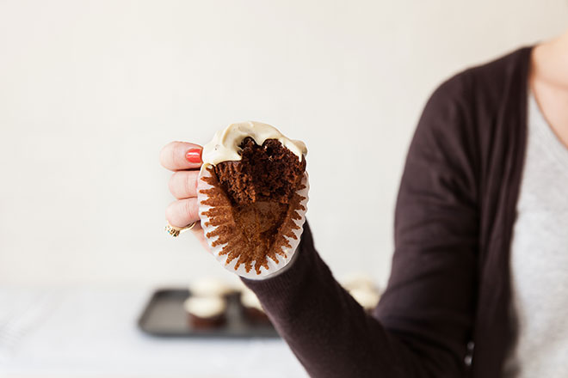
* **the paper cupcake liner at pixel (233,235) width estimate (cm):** 6.1
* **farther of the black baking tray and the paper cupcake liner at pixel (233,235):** black baking tray
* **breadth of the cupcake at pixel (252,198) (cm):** 6.5
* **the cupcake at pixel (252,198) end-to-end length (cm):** 9.2
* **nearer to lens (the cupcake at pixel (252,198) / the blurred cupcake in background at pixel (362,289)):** cupcake
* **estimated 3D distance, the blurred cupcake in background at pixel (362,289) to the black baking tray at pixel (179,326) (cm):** 25.9
